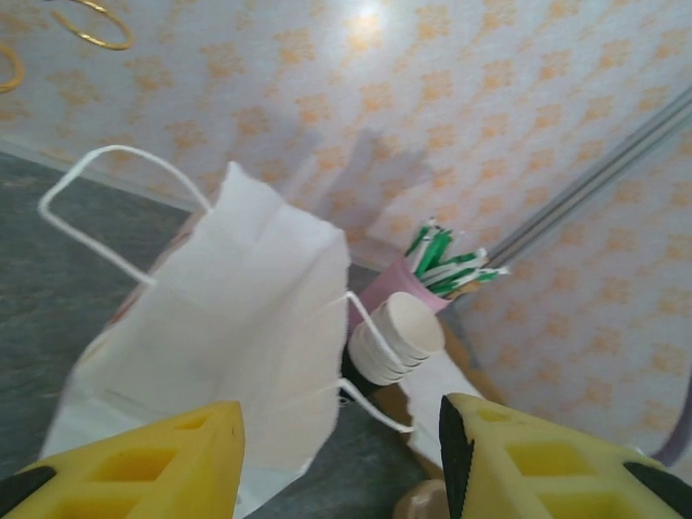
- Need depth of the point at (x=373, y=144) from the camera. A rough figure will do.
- About 0.69 m.
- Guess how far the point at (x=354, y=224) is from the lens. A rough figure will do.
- Close to 0.82 m.
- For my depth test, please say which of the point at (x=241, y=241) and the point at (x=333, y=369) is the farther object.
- It's the point at (x=241, y=241).
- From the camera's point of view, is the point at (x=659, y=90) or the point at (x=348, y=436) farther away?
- The point at (x=659, y=90) is deeper.
